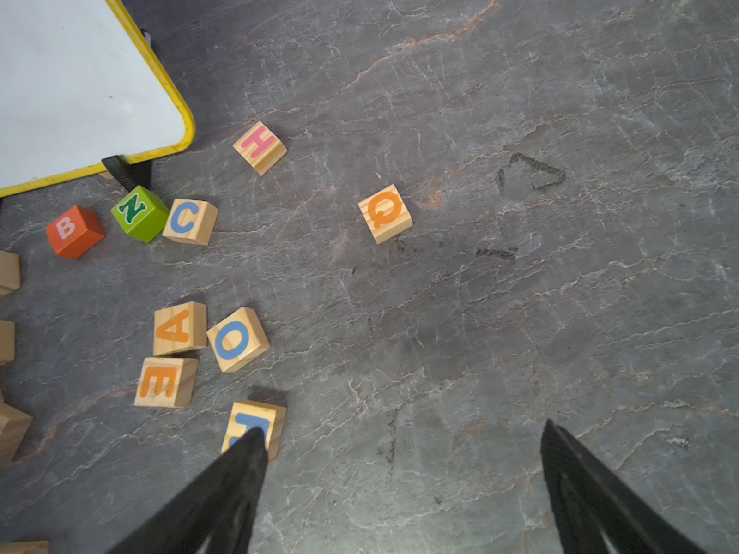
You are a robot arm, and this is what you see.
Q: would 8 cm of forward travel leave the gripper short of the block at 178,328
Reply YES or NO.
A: YES
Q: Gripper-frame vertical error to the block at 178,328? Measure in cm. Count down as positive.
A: 4.3
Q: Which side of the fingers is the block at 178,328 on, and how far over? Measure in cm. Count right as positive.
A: -15.8
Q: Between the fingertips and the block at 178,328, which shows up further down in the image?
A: the fingertips
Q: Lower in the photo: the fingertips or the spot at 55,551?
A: the spot at 55,551
